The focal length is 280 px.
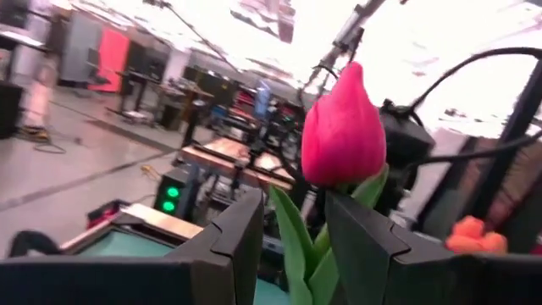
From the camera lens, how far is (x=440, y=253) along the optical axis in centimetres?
6.0

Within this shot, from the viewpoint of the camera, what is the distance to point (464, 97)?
3950 millimetres

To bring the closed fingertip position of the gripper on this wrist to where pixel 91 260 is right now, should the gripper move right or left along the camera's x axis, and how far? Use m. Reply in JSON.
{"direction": "left", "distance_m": 0.033}

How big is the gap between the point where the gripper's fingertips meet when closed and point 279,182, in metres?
1.596

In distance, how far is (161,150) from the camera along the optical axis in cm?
442.5

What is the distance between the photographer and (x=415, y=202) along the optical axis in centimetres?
328.0

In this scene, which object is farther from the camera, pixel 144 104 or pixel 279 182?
pixel 144 104

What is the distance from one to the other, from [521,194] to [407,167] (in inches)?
102.78

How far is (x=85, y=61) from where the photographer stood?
5.178 meters

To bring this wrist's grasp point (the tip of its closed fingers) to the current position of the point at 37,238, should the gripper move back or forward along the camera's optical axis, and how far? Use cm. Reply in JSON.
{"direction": "forward", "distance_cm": 36.2}

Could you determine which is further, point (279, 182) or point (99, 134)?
point (99, 134)

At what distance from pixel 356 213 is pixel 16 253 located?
0.632 metres

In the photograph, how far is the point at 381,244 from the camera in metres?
0.065

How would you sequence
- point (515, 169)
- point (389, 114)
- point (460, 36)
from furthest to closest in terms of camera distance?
point (460, 36)
point (515, 169)
point (389, 114)

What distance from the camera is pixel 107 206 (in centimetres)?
155.2

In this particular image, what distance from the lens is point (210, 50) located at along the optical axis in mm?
5134

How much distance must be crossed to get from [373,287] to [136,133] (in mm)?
5371

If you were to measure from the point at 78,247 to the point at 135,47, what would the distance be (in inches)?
223.48

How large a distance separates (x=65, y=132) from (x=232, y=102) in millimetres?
2685

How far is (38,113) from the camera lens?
3.627 m

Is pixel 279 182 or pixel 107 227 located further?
pixel 279 182

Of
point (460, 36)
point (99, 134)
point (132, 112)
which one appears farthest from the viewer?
point (132, 112)

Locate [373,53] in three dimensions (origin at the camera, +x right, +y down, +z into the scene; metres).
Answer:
(1.693, -1.692, 4.570)

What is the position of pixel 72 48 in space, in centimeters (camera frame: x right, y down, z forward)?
(-373.7, -198.1, 506.2)

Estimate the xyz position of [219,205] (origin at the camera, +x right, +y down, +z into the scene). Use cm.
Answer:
(-50.9, 48.5, 263.7)

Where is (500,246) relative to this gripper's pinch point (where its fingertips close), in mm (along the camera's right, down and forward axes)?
(318, 113, 282)
